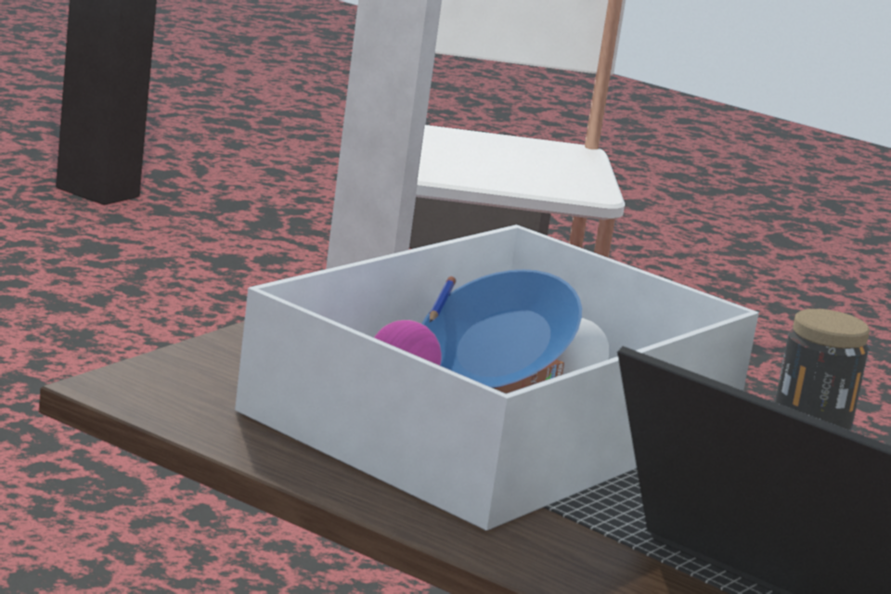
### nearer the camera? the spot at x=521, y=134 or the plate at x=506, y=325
plate at x=506, y=325

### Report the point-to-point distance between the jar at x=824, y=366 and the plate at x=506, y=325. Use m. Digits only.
0.31

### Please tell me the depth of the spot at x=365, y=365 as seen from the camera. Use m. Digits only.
1.73

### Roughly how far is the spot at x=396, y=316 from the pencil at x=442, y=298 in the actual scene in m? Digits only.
0.07

